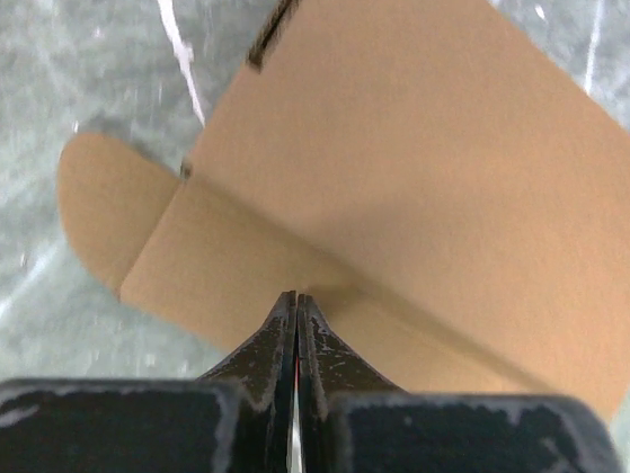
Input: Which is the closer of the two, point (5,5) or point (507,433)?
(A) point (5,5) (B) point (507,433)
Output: B
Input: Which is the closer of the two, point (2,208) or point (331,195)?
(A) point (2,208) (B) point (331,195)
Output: B
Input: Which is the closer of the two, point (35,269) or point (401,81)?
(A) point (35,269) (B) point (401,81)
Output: B
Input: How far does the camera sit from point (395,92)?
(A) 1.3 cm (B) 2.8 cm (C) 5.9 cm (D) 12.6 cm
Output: D
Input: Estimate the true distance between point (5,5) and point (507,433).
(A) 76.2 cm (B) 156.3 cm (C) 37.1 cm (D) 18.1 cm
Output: D
